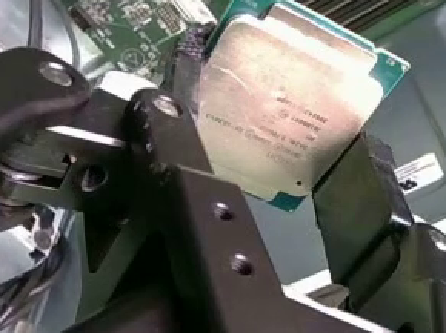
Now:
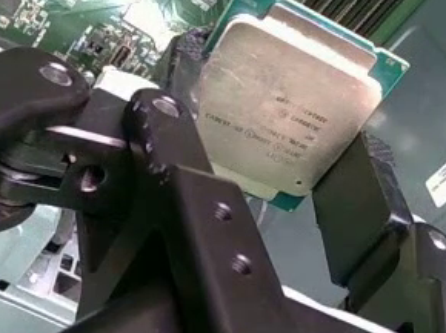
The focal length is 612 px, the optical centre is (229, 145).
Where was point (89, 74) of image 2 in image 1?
out of view
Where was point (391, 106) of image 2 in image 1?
hidden
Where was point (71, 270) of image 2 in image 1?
out of view
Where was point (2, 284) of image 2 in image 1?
out of view
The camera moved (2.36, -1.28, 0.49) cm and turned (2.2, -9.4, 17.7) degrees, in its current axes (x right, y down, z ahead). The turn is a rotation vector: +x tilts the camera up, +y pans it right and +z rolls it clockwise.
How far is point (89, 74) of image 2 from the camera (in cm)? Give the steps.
Match in image 1: out of view, so can't triangulate
Depth by eye ≈ 31.4 cm
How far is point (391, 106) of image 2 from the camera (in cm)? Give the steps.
Match in image 1: hidden, so can't triangulate
Depth by eye ≈ 27.9 cm
